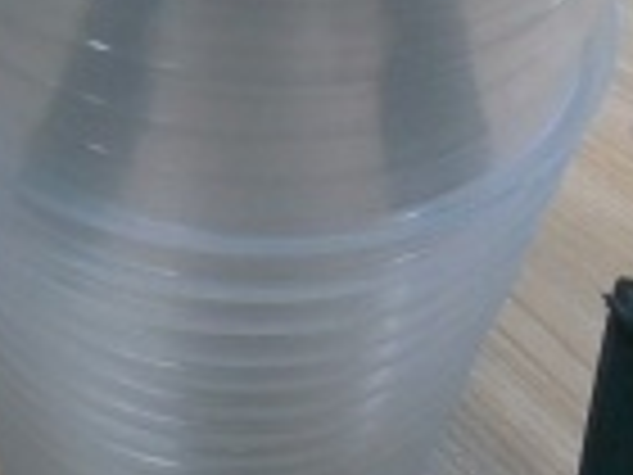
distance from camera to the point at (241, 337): 4 inches
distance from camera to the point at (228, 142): 3 inches
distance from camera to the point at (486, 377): 8 inches
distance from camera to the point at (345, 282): 3 inches
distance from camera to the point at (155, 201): 3 inches
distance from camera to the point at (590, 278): 8 inches
